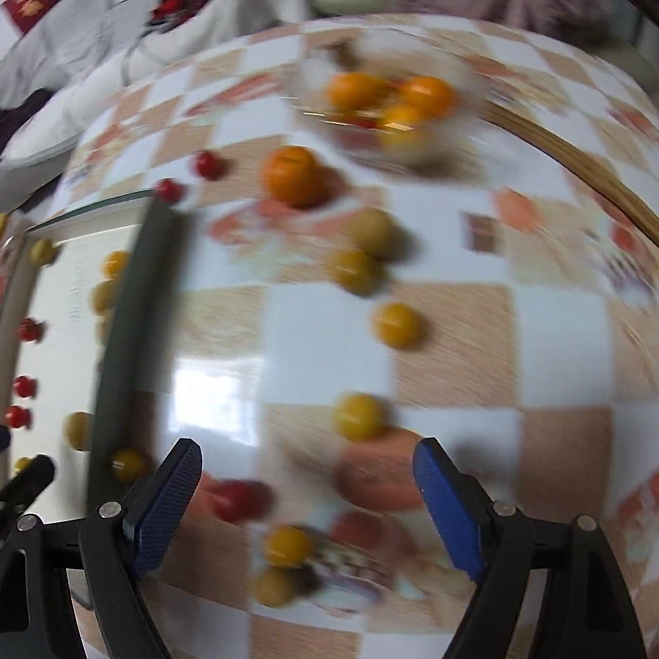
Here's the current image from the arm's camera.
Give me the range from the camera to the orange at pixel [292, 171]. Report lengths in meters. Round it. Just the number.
0.15

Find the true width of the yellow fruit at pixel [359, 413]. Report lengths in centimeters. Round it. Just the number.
2

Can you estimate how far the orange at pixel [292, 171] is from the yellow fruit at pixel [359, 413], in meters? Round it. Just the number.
0.13

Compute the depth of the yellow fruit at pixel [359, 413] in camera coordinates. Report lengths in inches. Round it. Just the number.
5

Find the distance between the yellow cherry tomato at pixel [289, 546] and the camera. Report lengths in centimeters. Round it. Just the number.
13

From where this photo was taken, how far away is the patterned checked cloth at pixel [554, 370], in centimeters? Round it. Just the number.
13

